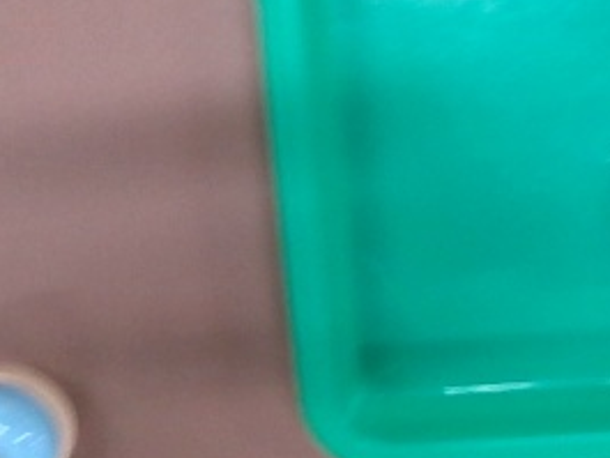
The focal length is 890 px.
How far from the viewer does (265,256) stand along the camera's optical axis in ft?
1.285

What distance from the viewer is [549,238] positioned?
37.9cm

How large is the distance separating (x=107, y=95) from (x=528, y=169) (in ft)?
0.591

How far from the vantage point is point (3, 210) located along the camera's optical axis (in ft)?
1.297

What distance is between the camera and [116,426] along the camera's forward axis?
1.371 ft

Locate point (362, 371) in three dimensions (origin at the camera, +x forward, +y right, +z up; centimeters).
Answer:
(39.3, 2.6, -6.3)

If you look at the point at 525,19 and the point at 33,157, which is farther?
the point at 33,157

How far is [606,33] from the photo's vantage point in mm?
357

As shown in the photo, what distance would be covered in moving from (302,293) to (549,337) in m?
0.114

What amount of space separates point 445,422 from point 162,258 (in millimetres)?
143

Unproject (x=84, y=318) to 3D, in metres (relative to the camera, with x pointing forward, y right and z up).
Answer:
(0.405, -0.100, -0.041)

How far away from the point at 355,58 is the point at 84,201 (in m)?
0.133

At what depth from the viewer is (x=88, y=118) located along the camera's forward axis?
15.06 inches

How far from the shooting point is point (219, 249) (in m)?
0.393

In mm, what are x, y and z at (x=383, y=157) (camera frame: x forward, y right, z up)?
(376, 33, 30)

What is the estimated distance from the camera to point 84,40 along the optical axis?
14.75 inches

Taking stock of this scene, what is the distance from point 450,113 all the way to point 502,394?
0.415 feet

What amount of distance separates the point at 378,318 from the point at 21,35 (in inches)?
7.61

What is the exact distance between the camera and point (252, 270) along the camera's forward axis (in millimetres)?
394
